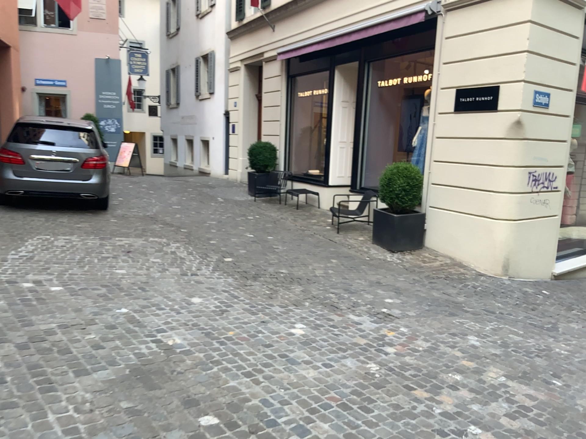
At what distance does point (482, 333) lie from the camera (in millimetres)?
4641

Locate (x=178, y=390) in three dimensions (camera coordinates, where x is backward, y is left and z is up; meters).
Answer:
(-2.81, 0.62, -0.98)

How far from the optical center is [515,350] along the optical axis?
4301 mm

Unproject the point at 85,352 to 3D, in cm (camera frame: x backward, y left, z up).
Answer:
(-316, 130, -85)

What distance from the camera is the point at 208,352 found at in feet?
11.2

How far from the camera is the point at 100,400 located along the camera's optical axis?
8.54 ft

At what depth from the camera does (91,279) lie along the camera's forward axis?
15.9 feet

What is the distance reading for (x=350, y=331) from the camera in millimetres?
4250

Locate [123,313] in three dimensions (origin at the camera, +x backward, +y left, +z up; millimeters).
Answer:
(-3969, 1323, -753)

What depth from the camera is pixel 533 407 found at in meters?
3.26

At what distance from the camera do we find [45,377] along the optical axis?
2.78 meters

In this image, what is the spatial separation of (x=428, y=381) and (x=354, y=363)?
1.69 ft

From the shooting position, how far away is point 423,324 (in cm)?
472

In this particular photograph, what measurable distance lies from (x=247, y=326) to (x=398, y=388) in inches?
52.2

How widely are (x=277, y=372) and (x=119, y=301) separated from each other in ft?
5.69
